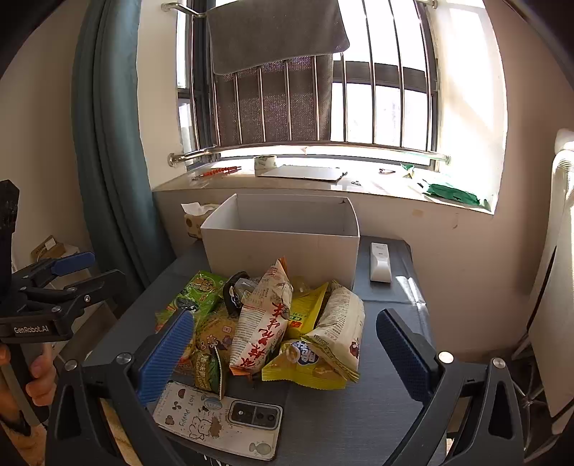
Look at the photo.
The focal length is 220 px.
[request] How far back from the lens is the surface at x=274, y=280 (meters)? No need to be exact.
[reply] ~0.28 m.
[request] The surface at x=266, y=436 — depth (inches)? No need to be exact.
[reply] ~7 in.
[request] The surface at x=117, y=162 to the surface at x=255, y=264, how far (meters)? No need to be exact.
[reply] ~0.59 m.
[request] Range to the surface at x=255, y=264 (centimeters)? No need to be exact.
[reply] ~40 cm.
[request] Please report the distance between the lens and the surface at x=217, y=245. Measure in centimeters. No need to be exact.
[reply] ~40 cm.
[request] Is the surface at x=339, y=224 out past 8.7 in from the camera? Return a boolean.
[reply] True
